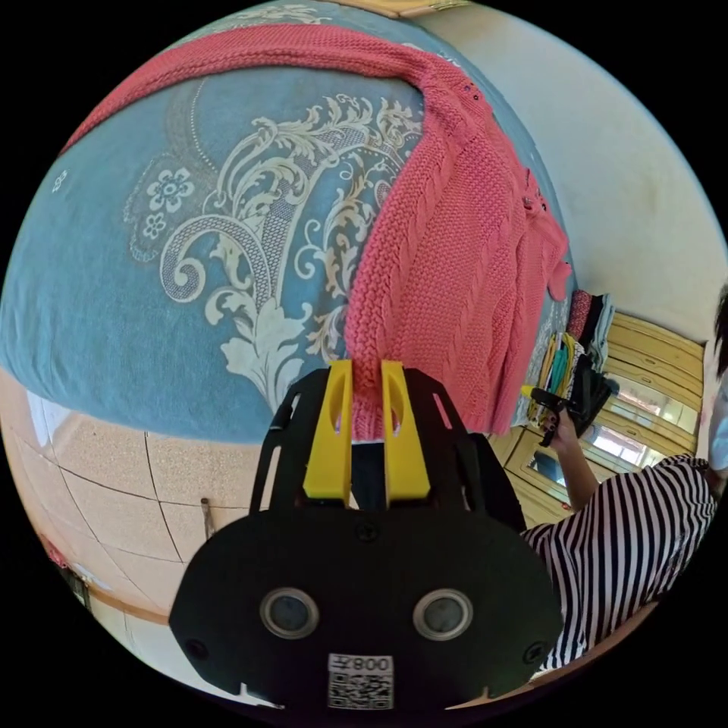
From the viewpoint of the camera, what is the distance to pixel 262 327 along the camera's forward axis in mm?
138

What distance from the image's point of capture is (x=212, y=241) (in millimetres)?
102

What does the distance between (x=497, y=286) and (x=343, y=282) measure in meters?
0.226

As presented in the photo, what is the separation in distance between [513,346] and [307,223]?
38.0 centimetres

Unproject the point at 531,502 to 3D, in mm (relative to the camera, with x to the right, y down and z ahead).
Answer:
(1276, 1020, 1153)

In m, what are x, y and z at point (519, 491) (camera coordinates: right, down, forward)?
(1.195, 0.942, 1.249)

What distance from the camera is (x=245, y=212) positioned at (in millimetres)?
107

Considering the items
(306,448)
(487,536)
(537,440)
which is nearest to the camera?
(487,536)

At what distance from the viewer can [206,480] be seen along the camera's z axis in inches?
24.45

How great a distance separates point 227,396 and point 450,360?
0.747ft

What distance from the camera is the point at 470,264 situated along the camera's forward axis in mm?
214

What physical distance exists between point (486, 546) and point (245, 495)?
3.311ft

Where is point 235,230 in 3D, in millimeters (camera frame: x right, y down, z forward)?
(-88, -94, 108)

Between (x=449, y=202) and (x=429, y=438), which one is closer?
(x=429, y=438)

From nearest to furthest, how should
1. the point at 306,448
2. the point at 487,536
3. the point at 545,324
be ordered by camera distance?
1. the point at 487,536
2. the point at 306,448
3. the point at 545,324

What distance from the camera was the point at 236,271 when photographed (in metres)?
0.117

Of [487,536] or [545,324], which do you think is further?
[545,324]

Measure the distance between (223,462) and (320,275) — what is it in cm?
81.7

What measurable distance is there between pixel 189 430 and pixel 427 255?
0.255 meters

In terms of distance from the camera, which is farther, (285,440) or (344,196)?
(344,196)

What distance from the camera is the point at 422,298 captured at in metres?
0.189

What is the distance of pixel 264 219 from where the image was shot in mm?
115

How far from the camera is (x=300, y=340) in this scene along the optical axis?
0.154 m
